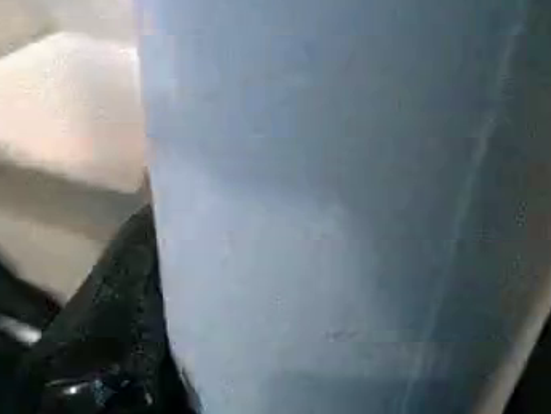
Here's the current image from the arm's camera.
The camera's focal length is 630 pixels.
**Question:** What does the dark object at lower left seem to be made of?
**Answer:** It looks like black plastic or rubber, but the blur makes it hard to be sure.

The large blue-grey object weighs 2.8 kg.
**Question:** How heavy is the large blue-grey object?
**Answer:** It weighs 2.8 kg.

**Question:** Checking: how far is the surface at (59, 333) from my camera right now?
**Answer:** 2.8 inches.

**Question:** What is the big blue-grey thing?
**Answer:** It's a smooth, flat-looking panel or surface, but it's too close and blurry to say what it belongs to.

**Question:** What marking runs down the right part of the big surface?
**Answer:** A thin, pale line runs down it at a slight slant.

